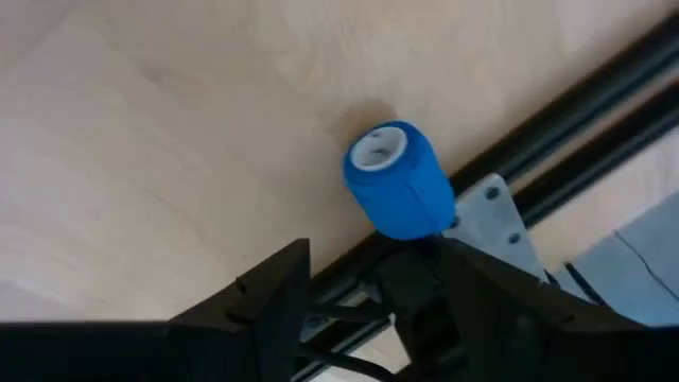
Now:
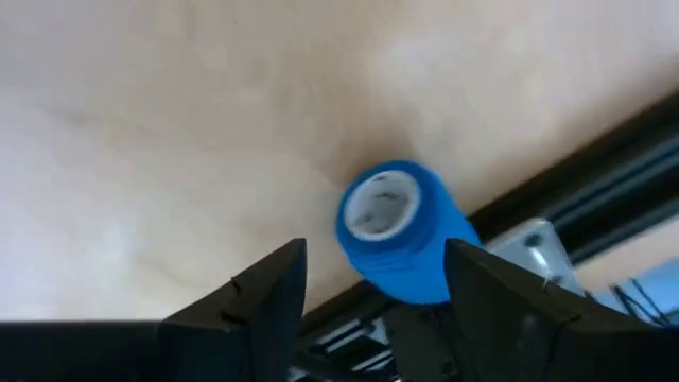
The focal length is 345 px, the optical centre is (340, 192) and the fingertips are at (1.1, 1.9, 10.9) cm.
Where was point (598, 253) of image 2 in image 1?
[545, 214]
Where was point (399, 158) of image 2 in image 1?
[390, 120]
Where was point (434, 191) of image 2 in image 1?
[418, 137]
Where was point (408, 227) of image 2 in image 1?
[402, 158]
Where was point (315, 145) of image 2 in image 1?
[324, 110]
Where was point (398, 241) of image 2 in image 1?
[392, 169]
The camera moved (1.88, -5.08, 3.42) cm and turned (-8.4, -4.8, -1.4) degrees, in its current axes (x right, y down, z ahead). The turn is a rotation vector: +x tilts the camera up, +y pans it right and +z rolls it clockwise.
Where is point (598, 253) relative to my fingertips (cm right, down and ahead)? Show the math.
Same point in image 1: (545, 214)
Lens distortion: small
With the camera's turn undone = (545, 214) rotated by (8.4, 4.8, 1.4) degrees = (586, 169)
Disparity in y = 169 − 253 = -84 px
Pixels from centre = 169 − 192 = -23 px
Depth = (focal length × move down − pixels from centre × move ahead) ÷ disparity = (345 × (-5.08) − (-23) × 3.42) ÷ (-84) = (-1752.6 − (-78.66)) ÷ (-84) = -1673.94 ÷ (-84) = 19.9 cm
Right of the camera ≈ 15.1 cm
Down from the camera ≈ 3.5 cm
Offset = (right, down, depth) − fingertips = (15.1, 3.5, 19.9) − (1.1, 1.9, 10.9) = (14.0, 1.6, 9.0) cm
Between the fingers? no
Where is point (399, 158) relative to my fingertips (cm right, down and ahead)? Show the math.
Same point in image 1: (390, 120)
Lens distortion: small
With the camera's turn undone = (390, 120) rotated by (8.4, 4.8, 1.4) degrees = (425, 65)
Disparity in y = 65 − 158 = -93 px
Pixels from centre = 65 − 192 = -127 px
Depth = (focal length × move down − pixels from centre × move ahead) ÷ disparity = (345 × (-5.08) − (-127) × 3.42) ÷ (-93) = (-1752.6 − (-434.34)) ÷ (-93) = -1318.26 ÷ (-93) = 14.2 cm
Right of the camera = (x − centre x) × depth ÷ focal length = (399 − 340) × 14.2 ÷ 345 = 2.4 cm
Down from the camera = (y − centre y) × depth ÷ focal length = (158 − 192) × 14.2 ÷ 345 = -1.4 cm
Offset = (right, down, depth) − fingertips = (2.4, -1.4, 14.2) − (1.1, 1.9, 10.9) = (1.3, -3.3, 3.3) cm
Between the fingers? no
